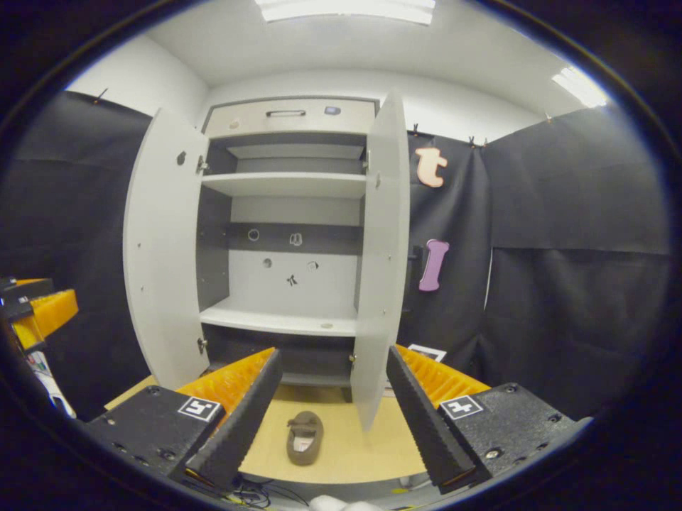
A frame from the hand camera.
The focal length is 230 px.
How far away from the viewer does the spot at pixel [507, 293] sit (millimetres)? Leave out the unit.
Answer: 942
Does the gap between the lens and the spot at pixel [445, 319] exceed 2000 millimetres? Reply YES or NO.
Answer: NO
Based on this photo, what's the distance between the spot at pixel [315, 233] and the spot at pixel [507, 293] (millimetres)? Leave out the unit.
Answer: 1032
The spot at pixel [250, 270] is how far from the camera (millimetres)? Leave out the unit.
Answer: 806
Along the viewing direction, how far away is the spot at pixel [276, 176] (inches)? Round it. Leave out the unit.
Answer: 21
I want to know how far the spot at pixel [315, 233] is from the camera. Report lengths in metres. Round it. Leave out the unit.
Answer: 0.82
